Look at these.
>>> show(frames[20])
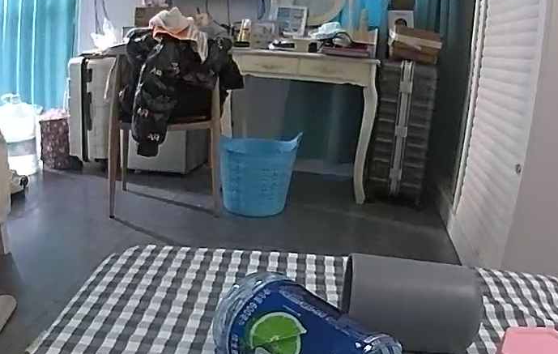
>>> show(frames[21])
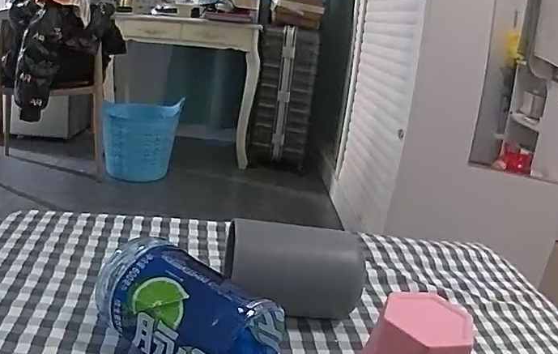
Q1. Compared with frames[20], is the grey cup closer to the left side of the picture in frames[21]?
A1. Yes

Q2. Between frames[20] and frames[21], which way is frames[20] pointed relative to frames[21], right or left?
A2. Left

